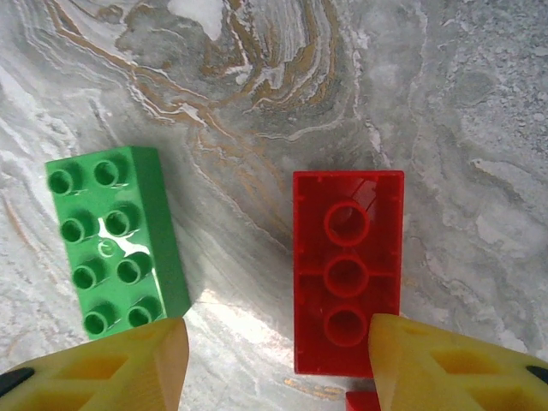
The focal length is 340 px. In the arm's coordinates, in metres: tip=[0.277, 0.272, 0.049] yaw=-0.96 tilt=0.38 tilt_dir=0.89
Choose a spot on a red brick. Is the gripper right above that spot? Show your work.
Red brick: pixel (347, 270)
Where the gripper would land: (288, 293)
Error right in the image ≈ 0.021 m
Error up in the image ≈ 0.014 m
Image right, in the arm's axes = (cos(yaw), sin(yaw)) = (cos(-0.96), sin(-0.96)) = (0.574, -0.819)
Image up, in the arm's axes = (-sin(yaw), cos(yaw)) = (0.819, 0.574)
Move = error right × image right + error up × image up = 0.021 × (0.574, -0.819) + 0.014 × (0.819, 0.574) = (0.024, -0.009) m
Goal = tip + move = (0.277, 0.272) + (0.024, -0.009) = (0.301, 0.263) m
Length of the move = √(0.024² + (-0.009)²) = 0.026 m
Lined up (within 0.02 m)? 0.026 ≥ 0.02, so no
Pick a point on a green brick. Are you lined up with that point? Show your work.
Green brick: pixel (116, 241)
Where the gripper would land: (288, 293)
Error right in the image ≈ -0.054 m
Error up in the image ≈ 0.023 m
Image right, in the arm's axes = (cos(yaw), sin(yaw)) = (cos(-0.96), sin(-0.96)) = (0.574, -0.819)
Image up, in the arm's axes = (-sin(yaw), cos(yaw)) = (0.819, 0.574)
Move = error right × image right + error up × image up = -0.054 × (0.574, -0.819) + 0.023 × (0.819, 0.574) = (-0.012, 0.057) m
Goal = tip + move = (0.277, 0.272) + (-0.012, 0.057) = (0.265, 0.329) m
Length of the move = √((-0.012)² + 0.057²) = 0.058 m
Lined up (within 0.02 m)? 0.058 ≥ 0.02, so no
